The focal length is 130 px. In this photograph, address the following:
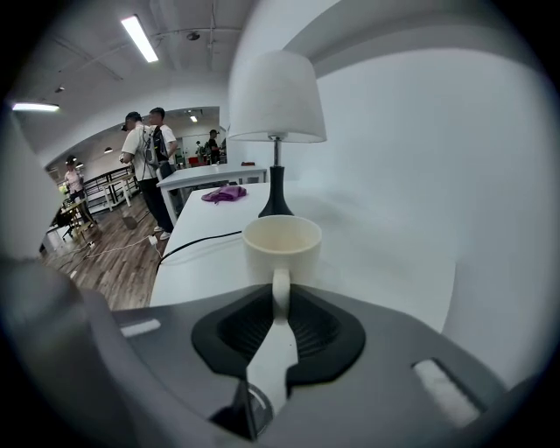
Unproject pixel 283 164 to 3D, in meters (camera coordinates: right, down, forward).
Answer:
(0.001, -0.406, 0.906)

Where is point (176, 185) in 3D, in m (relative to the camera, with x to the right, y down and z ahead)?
(-0.872, -0.290, 0.889)

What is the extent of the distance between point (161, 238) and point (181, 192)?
0.699 metres

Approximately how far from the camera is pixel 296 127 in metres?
0.169

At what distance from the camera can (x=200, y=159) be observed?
3.750 metres

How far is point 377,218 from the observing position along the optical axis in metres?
0.366

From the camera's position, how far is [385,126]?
276 millimetres

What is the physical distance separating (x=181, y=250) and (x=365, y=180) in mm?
534

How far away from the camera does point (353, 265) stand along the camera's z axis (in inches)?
7.83

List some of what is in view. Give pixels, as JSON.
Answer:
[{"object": "lamp", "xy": [276, 97]}]

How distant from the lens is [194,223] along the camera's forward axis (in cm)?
29.7

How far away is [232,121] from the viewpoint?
0.199 metres

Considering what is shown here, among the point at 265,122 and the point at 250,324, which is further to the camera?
the point at 265,122

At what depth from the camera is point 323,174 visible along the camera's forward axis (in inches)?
22.37

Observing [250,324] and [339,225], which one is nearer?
[250,324]

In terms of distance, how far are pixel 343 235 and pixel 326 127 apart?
48.5 centimetres

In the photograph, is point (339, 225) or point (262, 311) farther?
point (339, 225)

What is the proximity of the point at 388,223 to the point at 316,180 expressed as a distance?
38.4 centimetres
